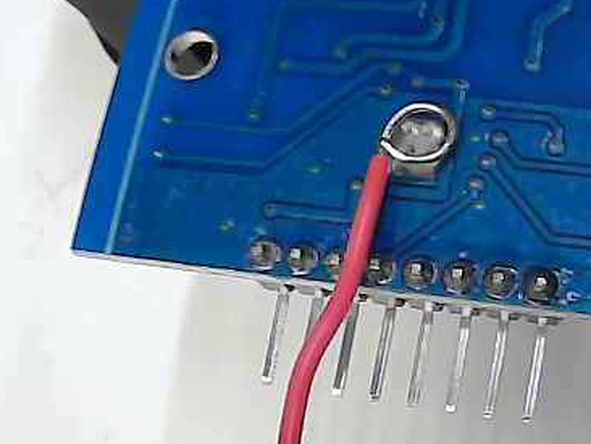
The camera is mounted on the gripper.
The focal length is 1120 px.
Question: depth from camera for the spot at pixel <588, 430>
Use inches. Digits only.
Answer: 8.0

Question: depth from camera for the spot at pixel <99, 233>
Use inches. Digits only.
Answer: 6.1

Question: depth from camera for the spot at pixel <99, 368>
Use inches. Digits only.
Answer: 9.4

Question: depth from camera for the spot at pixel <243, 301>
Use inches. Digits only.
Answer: 9.1

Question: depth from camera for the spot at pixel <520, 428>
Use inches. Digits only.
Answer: 8.1

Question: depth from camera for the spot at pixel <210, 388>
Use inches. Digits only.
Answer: 9.0

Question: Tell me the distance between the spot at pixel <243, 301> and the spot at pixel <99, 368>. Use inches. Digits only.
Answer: 1.4

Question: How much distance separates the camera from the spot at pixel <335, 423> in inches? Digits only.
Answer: 8.6

